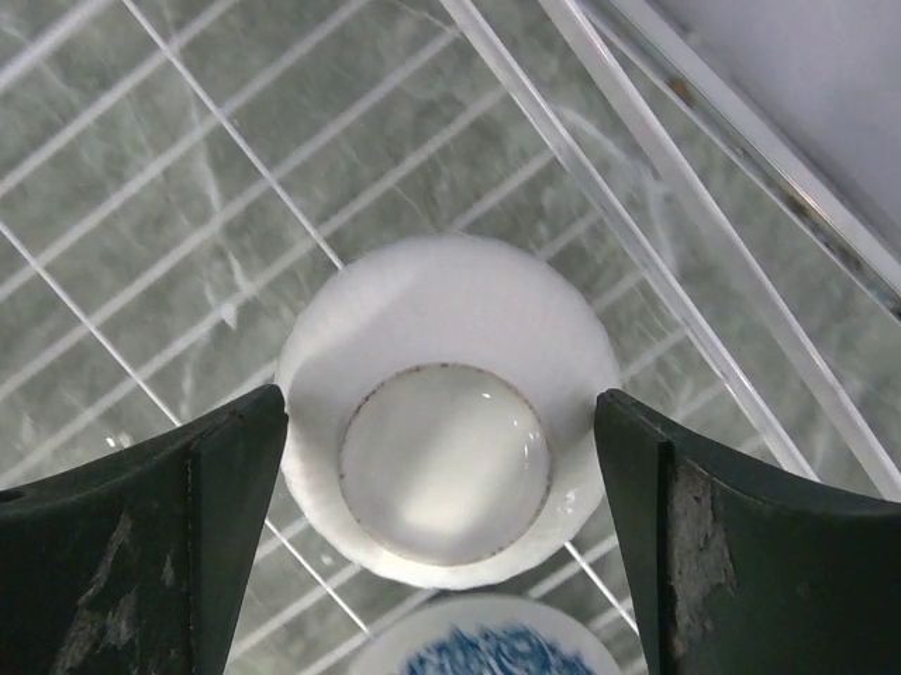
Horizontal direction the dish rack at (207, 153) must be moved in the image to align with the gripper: right.
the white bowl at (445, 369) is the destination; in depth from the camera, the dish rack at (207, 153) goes closer
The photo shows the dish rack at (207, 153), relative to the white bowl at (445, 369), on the left.
